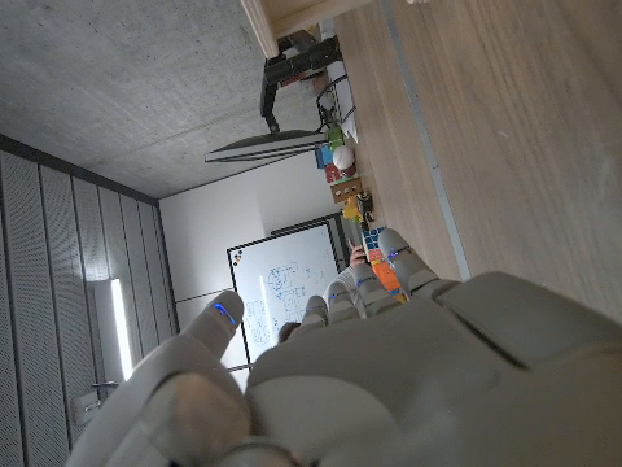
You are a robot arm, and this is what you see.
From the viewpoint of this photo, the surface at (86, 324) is 1526 mm away.
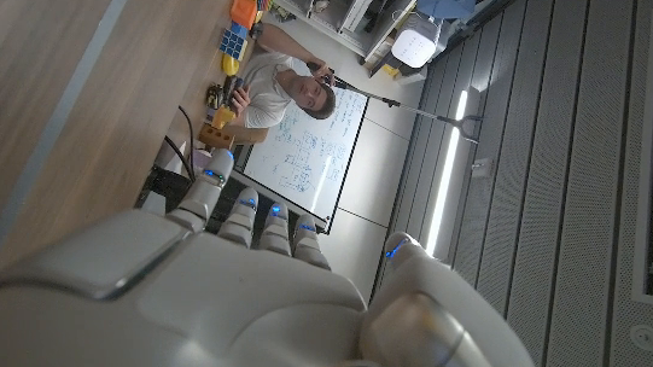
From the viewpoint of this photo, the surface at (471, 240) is 1729 mm away.
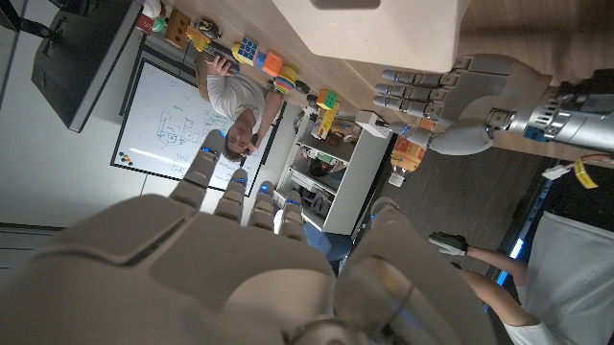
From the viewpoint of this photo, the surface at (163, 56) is 1588 mm away.
